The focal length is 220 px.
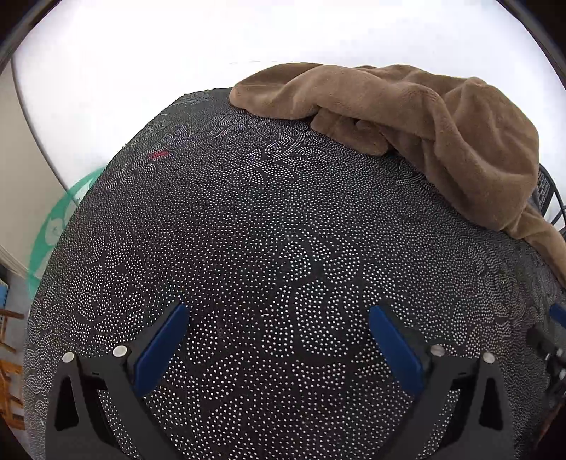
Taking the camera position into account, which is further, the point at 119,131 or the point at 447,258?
the point at 119,131

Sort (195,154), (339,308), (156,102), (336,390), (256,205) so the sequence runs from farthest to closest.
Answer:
1. (156,102)
2. (195,154)
3. (256,205)
4. (339,308)
5. (336,390)

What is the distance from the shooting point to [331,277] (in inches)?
4.88

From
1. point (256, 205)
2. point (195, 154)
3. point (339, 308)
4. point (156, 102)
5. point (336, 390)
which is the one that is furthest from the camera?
point (156, 102)

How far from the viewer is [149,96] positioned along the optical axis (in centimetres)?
46.5

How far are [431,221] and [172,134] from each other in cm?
30.0

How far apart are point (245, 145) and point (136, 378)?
21.0cm

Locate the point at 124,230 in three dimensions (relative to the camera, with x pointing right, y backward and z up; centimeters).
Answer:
(-12.6, -14.4, 0.9)

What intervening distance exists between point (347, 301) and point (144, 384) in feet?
0.356

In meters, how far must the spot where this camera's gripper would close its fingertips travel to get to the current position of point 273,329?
0.026

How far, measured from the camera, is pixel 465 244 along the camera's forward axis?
13.4 cm

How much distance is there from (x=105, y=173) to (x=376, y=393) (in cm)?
33.0

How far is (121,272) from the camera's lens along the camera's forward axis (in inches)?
4.86

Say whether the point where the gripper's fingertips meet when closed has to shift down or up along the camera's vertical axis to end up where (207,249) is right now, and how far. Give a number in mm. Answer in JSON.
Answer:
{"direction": "up", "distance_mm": 30}

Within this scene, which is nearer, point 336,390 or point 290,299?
point 336,390

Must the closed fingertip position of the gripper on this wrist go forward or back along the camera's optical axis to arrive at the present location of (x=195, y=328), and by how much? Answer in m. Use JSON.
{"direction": "back", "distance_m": 0.024}

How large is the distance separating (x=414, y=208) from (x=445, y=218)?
35mm

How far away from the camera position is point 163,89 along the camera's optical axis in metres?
0.456

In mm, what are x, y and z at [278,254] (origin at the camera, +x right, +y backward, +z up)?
(-1, -133, -8)

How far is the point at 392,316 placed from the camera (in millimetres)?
90

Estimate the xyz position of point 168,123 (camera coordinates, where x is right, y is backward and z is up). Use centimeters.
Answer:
(-16.2, -25.3, 17.2)

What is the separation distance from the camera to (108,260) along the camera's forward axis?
5.05 inches

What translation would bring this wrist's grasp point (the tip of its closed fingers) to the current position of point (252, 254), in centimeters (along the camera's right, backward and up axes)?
(-1.7, -0.3, 2.7)

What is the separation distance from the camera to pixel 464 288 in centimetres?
11.3

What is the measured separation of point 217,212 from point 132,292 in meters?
0.083

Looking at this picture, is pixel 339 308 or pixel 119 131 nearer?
pixel 339 308

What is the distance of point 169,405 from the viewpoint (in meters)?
0.079
